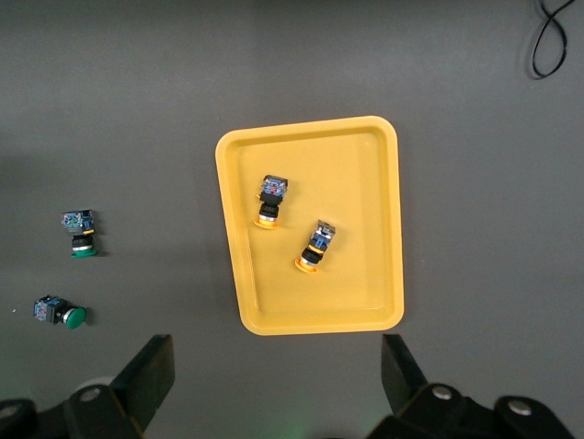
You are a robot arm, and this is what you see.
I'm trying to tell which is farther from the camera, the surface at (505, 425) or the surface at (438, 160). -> The surface at (438, 160)
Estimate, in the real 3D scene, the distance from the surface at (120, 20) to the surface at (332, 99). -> 33.8 cm
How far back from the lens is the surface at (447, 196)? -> 53.5 cm
